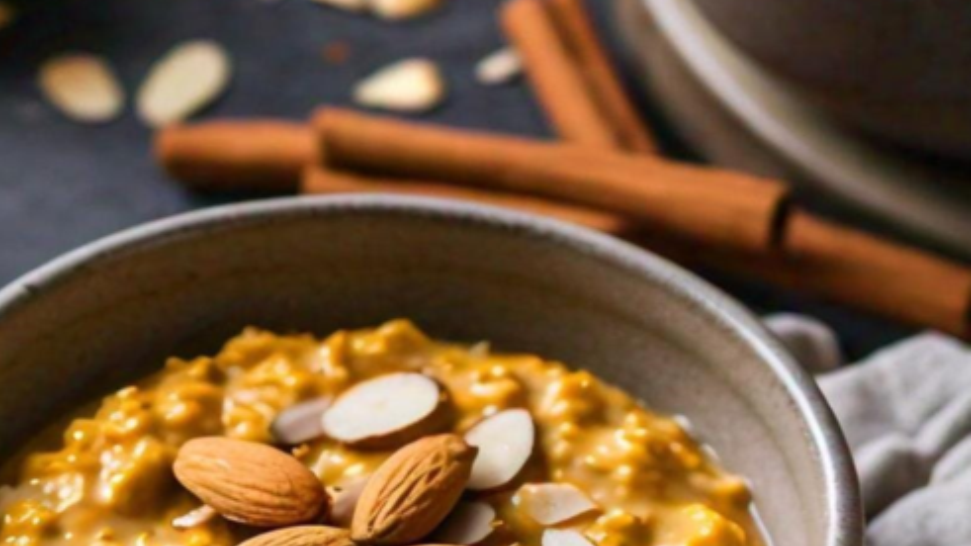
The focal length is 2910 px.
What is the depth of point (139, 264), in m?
0.391
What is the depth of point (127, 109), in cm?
55.0
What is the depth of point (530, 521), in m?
0.360
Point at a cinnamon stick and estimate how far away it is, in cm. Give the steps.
Pixel: (564, 177)
Edge pixels: (315, 125), (782, 216)
Apparent span = √((782 − 315)² + (216 − 125)²) = 476 px
Actual span ≈ 8.0 cm
Distance from the camera = focal length × actual span ÷ apparent span = 2910 × 8.0 ÷ 476 = 48.9 cm
